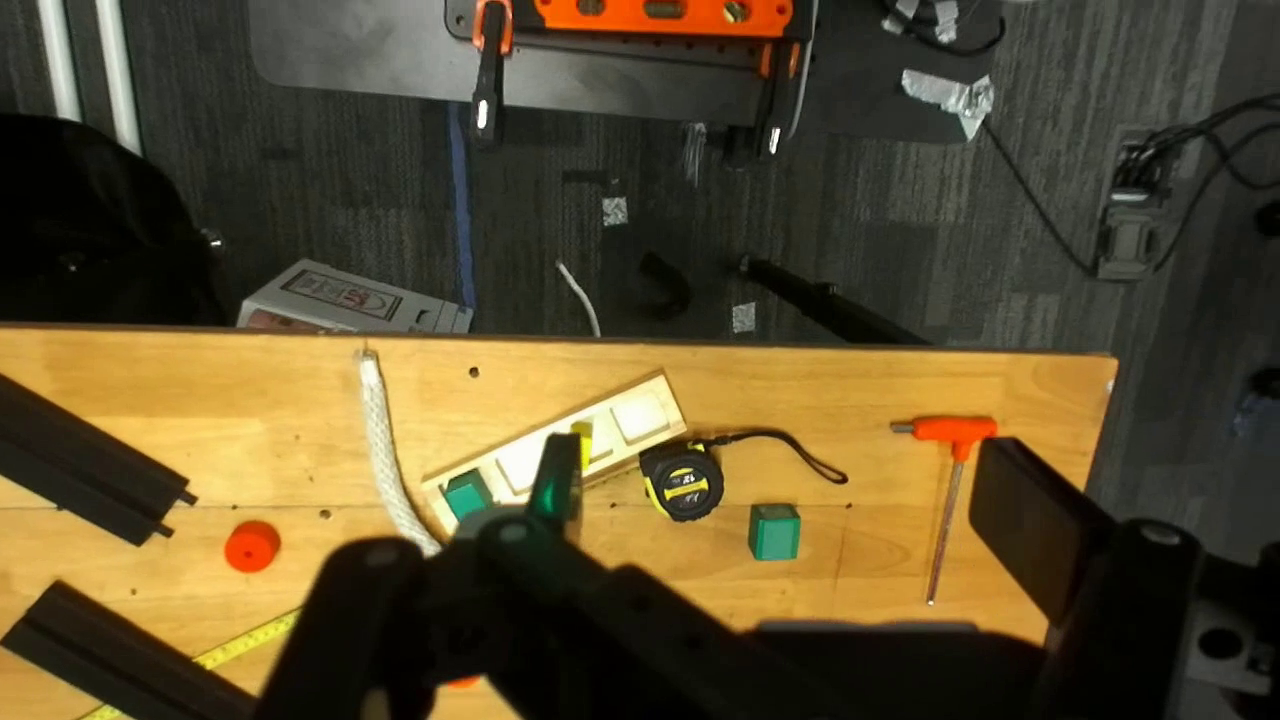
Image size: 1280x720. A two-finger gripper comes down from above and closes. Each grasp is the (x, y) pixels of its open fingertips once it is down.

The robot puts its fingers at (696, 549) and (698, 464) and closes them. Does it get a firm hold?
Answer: No

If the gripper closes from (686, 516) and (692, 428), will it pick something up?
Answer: Yes

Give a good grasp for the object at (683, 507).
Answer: [[625, 467], [728, 471]]

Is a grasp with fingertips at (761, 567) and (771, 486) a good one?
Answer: Yes

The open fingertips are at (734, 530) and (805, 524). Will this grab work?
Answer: Yes

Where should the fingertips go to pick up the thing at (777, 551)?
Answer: [[739, 528], [802, 526]]

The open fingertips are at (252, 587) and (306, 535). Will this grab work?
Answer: No

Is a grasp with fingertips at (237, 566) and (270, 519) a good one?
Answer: Yes

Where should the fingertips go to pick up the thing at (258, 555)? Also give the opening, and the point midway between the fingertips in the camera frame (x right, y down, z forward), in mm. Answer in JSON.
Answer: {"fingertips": [[222, 525], [287, 560]], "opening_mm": 57, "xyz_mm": [-317, 147, 600]}

